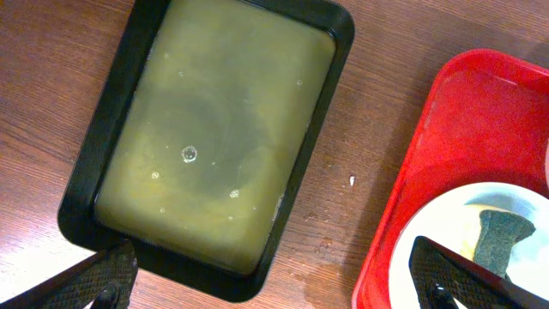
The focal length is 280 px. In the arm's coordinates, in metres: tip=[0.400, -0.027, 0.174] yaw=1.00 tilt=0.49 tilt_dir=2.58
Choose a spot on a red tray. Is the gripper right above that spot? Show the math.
Red tray: pixel (479, 142)
Spot straight below the gripper: (274, 195)
Gap right in the image: about 0.205 m
Gap up in the image: about 0.055 m
Image right, in the arm's axes = (cos(yaw), sin(yaw)) = (cos(1.00), sin(1.00)) = (0.540, 0.841)
Image up, in the arm's axes = (-sin(yaw), cos(yaw)) = (-0.841, 0.540)
Move = gap right * image right + gap up * image up = 0.205 * (0.540, 0.841) + 0.055 * (-0.841, 0.540) = (0.064, 0.202) m
Goal = tip + move = (0.400, -0.027) + (0.064, 0.202) = (0.464, 0.175) m
Length of the move = sqrt(0.064^2 + 0.202^2) = 0.212 m
Lined up (within 0.02 m)? 0.212 >= 0.02, so no
